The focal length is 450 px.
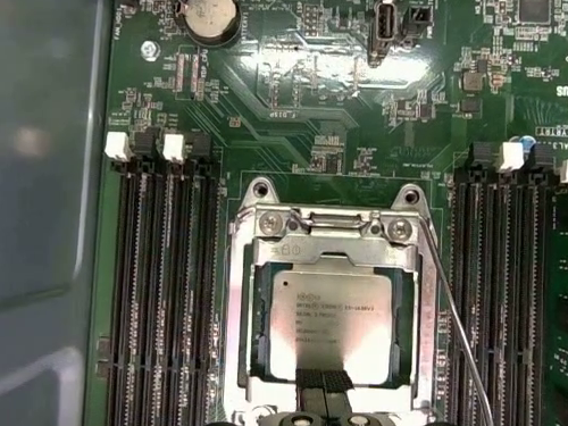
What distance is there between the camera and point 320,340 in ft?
0.520

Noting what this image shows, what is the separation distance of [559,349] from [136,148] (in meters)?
0.158

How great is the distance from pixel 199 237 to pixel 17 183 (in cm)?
6.2

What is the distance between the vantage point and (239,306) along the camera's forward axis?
0.167 metres

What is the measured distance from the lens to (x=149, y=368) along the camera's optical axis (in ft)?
0.551

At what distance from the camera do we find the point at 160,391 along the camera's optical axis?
0.551ft

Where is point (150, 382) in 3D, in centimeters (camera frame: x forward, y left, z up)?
(16.8, 4.9, -6.3)

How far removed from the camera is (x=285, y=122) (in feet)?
0.556

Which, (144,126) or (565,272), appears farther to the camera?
(144,126)

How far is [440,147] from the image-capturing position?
166 millimetres

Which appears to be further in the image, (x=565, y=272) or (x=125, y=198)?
(x=125, y=198)

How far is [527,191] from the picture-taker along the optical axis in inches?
6.23

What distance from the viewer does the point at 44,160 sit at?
0.467ft

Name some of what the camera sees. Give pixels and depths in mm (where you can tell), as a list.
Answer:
- thin wire locking lever [464, 339]
- silver cpu cover [240, 316]: 167 mm

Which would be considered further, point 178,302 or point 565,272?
point 178,302

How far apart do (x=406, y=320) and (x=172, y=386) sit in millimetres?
89

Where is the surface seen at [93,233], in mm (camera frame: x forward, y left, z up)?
(170, 72, -8)

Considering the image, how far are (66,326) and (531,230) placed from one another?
0.554ft
